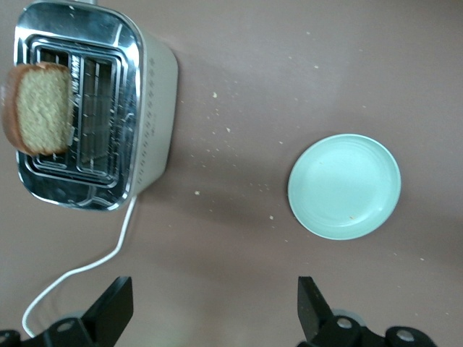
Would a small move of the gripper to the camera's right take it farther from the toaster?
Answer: yes
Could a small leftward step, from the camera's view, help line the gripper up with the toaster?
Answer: yes
